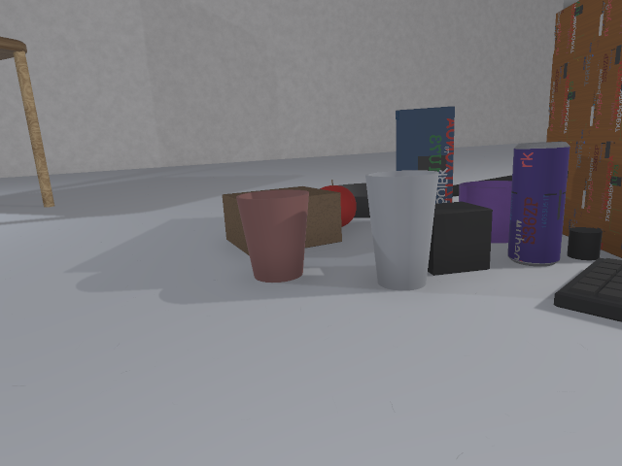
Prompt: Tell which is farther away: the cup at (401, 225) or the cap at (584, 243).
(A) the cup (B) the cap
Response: (B) the cap

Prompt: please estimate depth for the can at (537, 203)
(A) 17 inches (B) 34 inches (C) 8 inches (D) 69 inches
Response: (A) 17 inches

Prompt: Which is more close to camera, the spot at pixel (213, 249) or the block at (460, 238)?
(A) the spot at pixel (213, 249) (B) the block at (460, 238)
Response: (B) the block at (460, 238)

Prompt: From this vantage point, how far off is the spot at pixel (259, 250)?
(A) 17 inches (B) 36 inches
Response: (A) 17 inches

